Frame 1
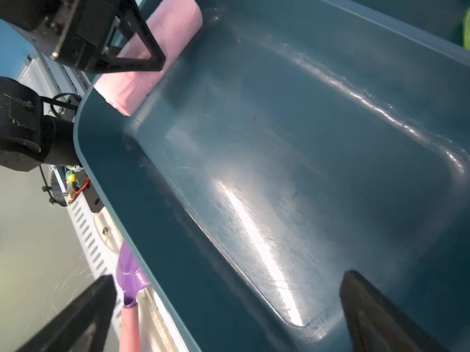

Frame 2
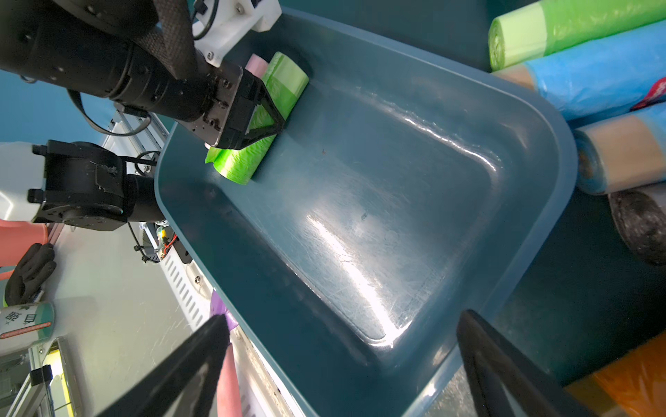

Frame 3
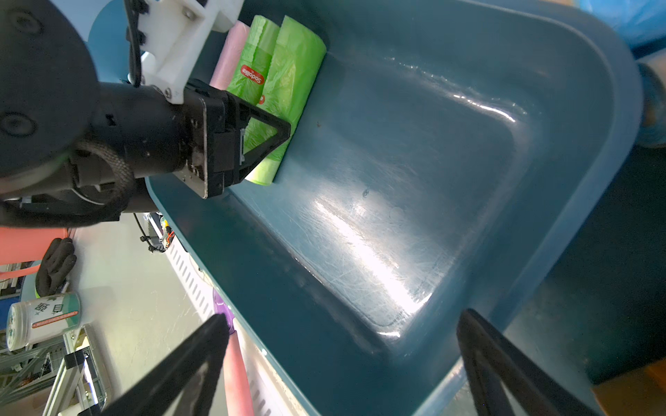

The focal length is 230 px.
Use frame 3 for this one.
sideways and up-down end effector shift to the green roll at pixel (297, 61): left by 0.038 m, then up by 0.097 m
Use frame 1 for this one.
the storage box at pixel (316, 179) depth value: 0.218 m
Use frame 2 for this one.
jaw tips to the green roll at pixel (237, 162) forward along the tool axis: 0.193 m
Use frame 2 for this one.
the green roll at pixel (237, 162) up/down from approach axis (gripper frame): up by 0.004 m
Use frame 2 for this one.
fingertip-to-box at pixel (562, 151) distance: 0.147 m
